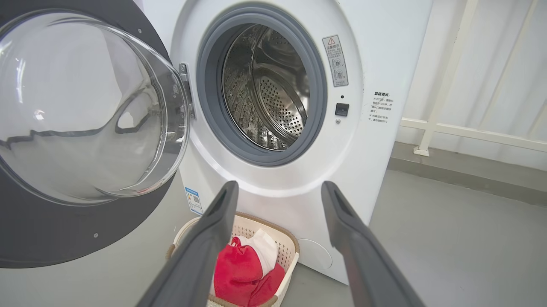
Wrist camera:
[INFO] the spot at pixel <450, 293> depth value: 55 centimetres
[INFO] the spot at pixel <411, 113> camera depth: 116 centimetres
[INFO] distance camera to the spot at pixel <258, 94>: 85 centimetres
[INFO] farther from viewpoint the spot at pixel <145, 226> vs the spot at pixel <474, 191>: the spot at pixel <474, 191>
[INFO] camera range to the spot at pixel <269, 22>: 38 centimetres
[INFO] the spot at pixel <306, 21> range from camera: 35 centimetres
